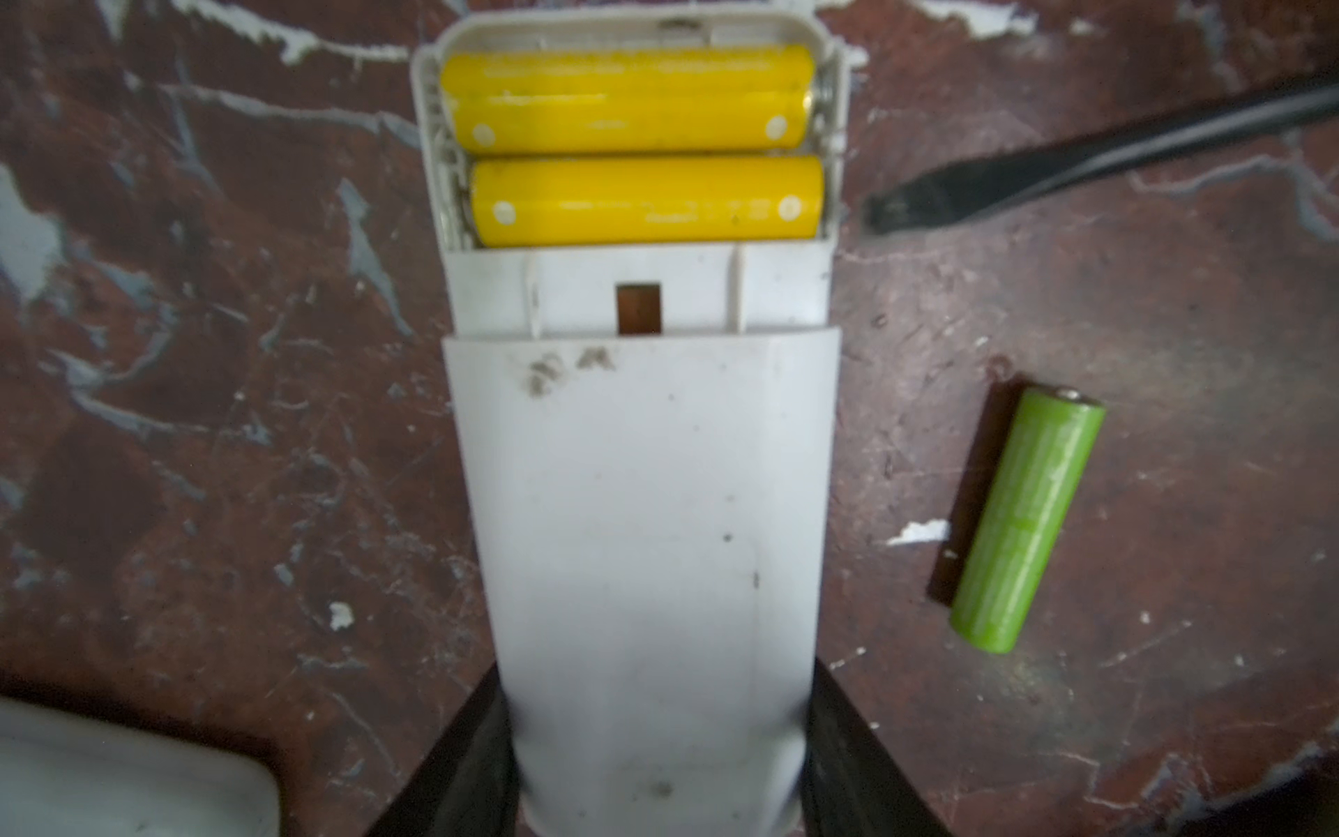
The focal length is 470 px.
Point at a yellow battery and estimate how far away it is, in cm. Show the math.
Position in the image: (583, 199)
Endpoints: (471, 204), (822, 194)
Span in the image = √((822 - 471)² + (204 - 194)²) = 351 px
True span ≈ 4.5 cm
Distance = focal length × true span / span in the image = 470 × 4.5 / 351 = 6.0 cm
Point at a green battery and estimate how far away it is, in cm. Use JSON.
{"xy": [1053, 434], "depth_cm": 7.1}
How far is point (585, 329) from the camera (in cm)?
6.3
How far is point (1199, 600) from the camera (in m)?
0.090
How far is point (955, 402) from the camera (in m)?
0.079
